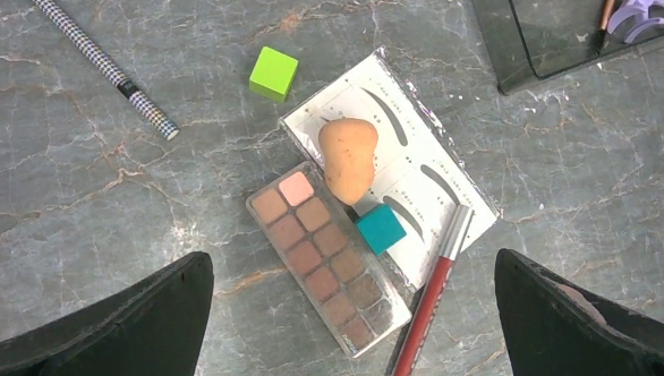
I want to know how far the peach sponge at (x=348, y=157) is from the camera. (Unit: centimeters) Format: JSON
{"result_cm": 30.8}
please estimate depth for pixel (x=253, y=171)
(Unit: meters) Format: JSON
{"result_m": 0.333}
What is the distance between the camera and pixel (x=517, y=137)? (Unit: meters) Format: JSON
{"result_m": 0.366}
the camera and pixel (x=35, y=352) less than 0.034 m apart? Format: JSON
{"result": false}
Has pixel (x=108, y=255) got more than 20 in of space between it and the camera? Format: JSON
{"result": false}
